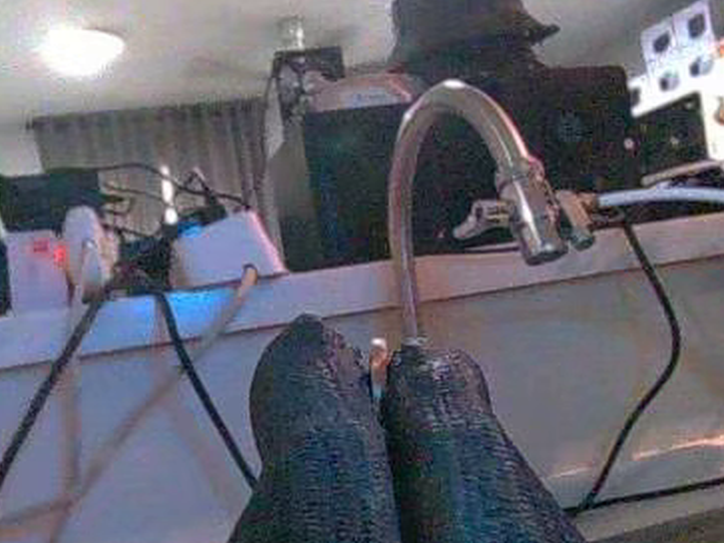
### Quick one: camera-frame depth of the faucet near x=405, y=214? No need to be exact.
Looks like 22 inches.

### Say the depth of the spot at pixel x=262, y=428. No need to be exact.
About 3 inches.

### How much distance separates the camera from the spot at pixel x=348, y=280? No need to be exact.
Approximately 23 inches.

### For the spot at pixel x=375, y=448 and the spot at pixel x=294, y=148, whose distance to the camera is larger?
It would be the spot at pixel x=294, y=148.

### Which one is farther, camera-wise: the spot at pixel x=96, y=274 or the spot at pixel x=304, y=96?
The spot at pixel x=304, y=96 is more distant.

